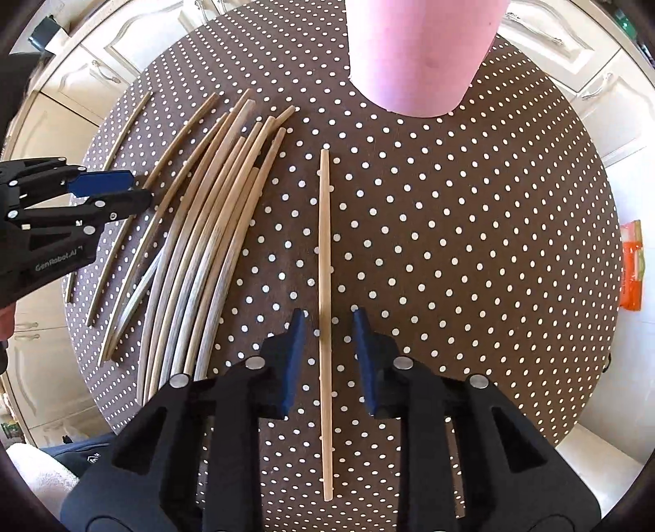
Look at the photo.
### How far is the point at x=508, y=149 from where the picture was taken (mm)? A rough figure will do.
115

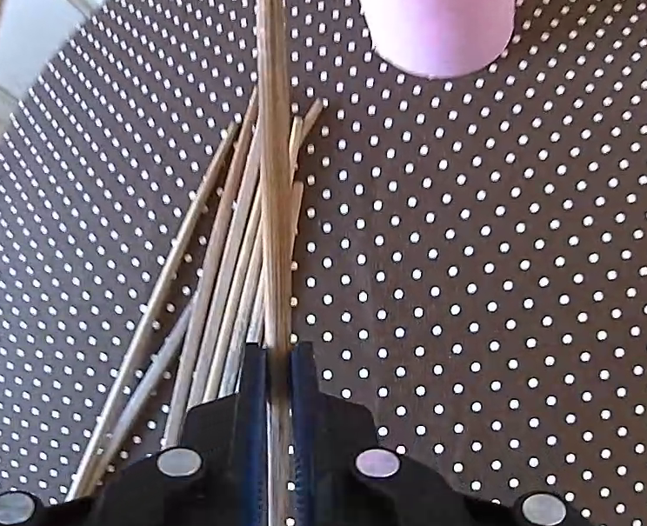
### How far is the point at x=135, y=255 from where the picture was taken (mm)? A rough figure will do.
278

